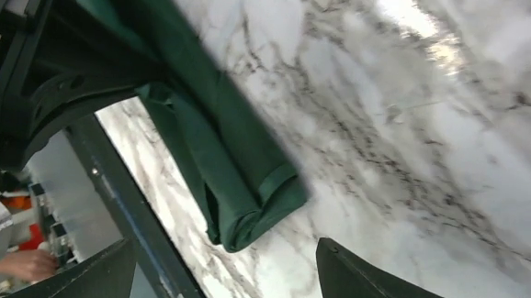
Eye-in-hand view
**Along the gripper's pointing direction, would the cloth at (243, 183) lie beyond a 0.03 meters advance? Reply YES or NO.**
YES

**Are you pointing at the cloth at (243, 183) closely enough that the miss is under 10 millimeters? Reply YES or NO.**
NO

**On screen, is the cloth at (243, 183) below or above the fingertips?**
above

